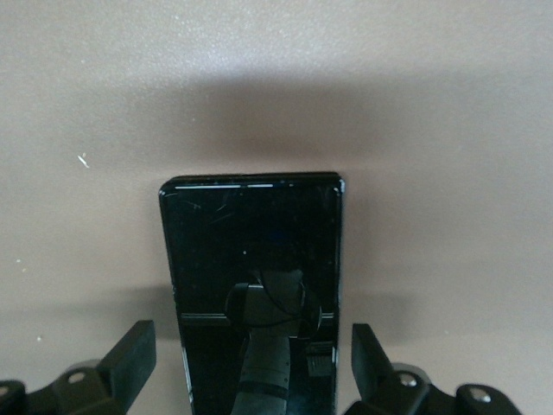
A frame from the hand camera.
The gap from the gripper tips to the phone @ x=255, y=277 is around 1.6 in.
